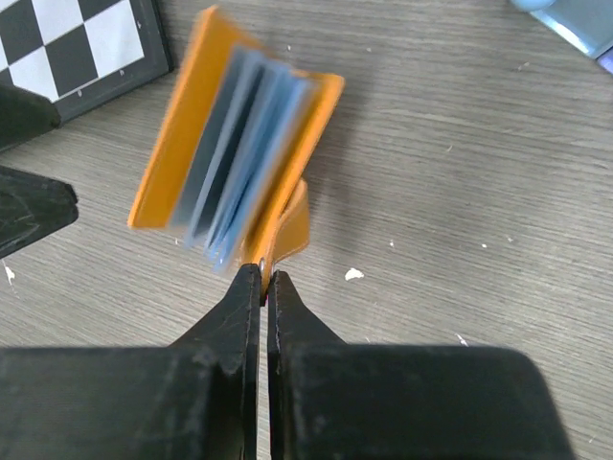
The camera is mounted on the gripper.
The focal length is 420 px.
sideways alignment to the chessboard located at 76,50 - Left by 122 millimetres.
the card holder located at 202,80 approach depth from fingertips - 76 millimetres.
fingertips to the chessboard along approach axis - 169 millimetres.
L/R offset from the jaws to the card holder located at 202,80 - Left by 27 millimetres.
